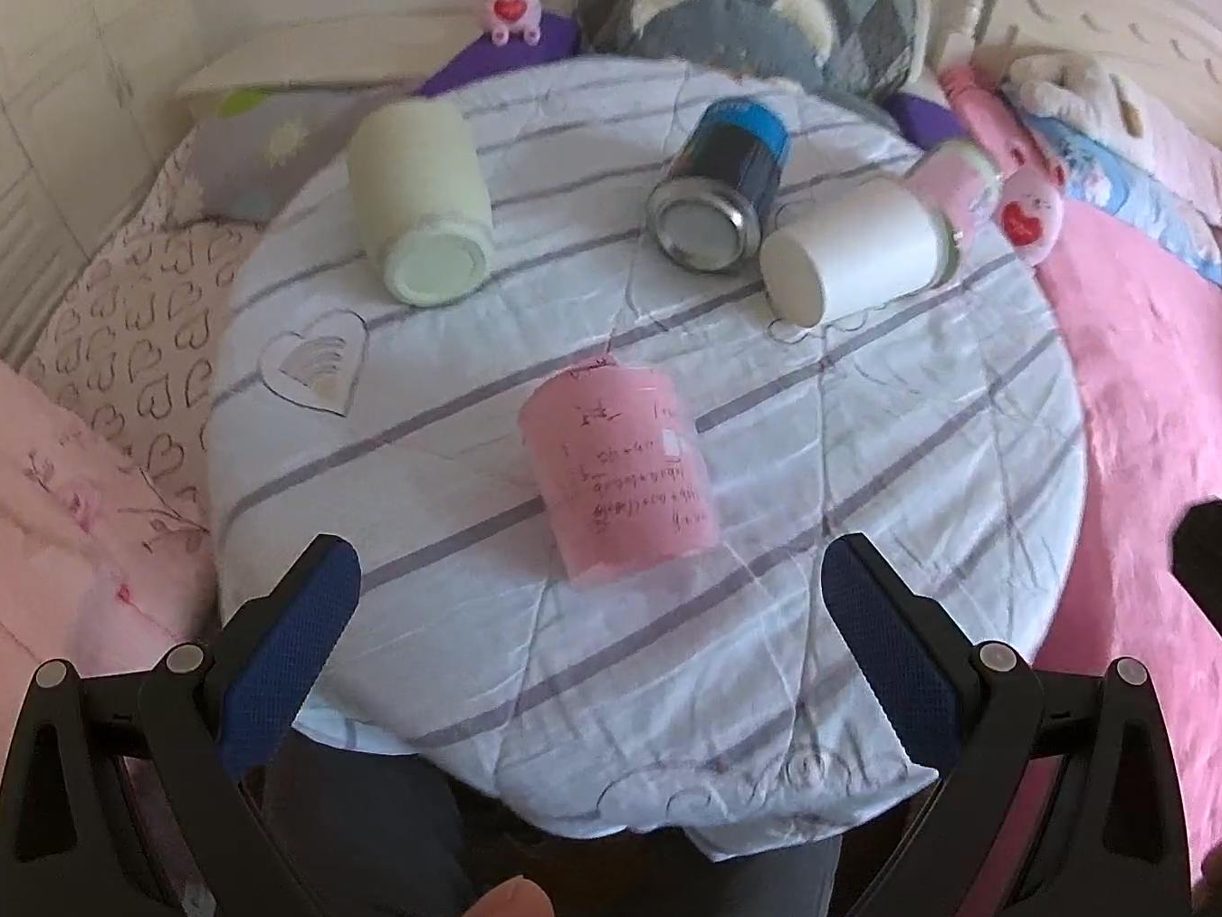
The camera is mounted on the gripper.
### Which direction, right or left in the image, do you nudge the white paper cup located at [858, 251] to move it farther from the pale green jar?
right

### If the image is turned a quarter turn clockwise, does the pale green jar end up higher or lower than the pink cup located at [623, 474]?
higher

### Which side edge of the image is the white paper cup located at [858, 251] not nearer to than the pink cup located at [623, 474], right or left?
left

